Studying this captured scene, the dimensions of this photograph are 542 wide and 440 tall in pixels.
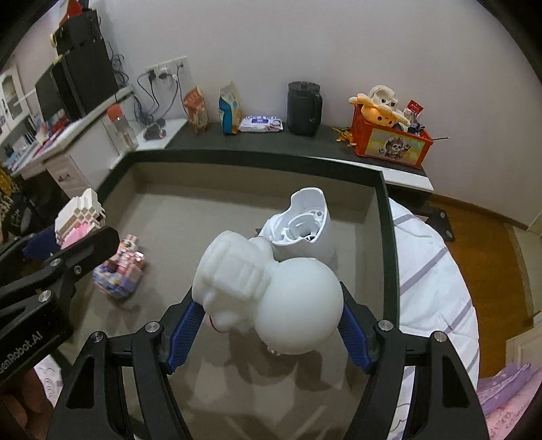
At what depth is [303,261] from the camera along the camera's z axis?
3.55 inches

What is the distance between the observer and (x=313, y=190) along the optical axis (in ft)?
0.481

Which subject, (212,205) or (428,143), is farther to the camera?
(428,143)

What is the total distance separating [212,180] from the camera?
21.1 centimetres

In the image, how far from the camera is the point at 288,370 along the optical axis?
0.420 feet

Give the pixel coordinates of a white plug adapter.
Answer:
[305,223]

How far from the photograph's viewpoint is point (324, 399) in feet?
0.369

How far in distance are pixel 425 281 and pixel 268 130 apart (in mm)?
872

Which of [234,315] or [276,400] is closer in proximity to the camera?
[234,315]

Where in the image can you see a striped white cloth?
(437,271)

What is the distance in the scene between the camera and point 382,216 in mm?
146

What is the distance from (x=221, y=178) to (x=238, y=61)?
844mm

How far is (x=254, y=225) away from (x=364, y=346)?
5.99 inches

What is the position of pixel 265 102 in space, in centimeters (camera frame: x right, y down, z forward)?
(-1.0, -61.1, 85.0)

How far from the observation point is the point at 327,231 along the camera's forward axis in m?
0.138

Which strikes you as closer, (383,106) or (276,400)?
(276,400)

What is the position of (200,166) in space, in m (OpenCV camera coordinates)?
(-0.070, -0.068, 0.202)

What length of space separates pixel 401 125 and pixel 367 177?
2.468 ft

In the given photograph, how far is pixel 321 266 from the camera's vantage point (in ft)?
0.294
